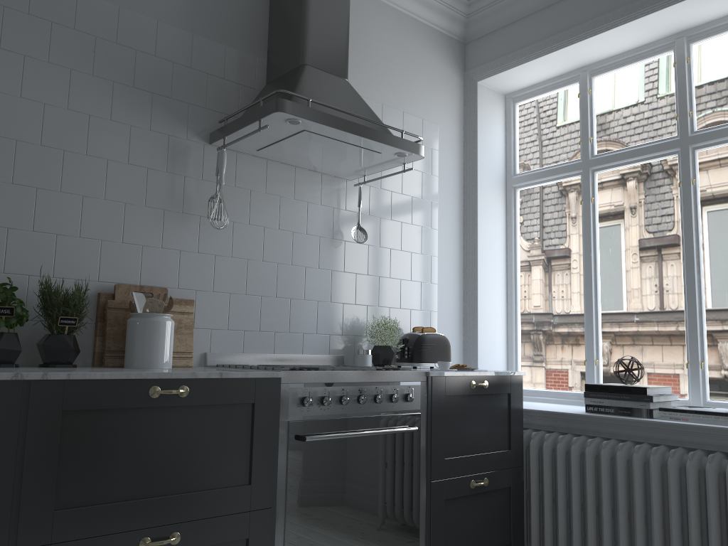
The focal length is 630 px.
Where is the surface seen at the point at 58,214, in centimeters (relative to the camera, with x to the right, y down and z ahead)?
(-117, -23, 243)

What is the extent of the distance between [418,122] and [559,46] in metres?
0.91

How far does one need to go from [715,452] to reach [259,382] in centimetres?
205

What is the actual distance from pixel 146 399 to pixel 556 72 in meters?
3.17

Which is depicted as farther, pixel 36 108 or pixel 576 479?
pixel 576 479

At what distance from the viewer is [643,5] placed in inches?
128

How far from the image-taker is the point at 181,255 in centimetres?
274

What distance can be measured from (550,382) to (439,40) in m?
2.25

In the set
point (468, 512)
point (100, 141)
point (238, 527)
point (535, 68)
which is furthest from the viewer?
point (535, 68)

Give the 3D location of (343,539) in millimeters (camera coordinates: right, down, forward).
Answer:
(-81, 1025, 2428)

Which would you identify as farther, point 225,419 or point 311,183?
point 311,183

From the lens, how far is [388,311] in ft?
11.6

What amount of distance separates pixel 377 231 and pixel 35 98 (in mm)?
1787

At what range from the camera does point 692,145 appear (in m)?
3.31

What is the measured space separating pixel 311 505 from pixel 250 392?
1.67 feet

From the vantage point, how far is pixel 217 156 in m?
2.81

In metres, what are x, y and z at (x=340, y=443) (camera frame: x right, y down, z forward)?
(-0.09, 0.66, 2.46)

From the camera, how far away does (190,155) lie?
2809 millimetres

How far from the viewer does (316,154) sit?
9.76ft

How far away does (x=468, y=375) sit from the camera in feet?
9.76

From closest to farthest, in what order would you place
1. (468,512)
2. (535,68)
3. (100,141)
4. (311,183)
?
(100,141) → (468,512) → (311,183) → (535,68)

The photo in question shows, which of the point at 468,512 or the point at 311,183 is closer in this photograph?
the point at 468,512

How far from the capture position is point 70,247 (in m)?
2.44
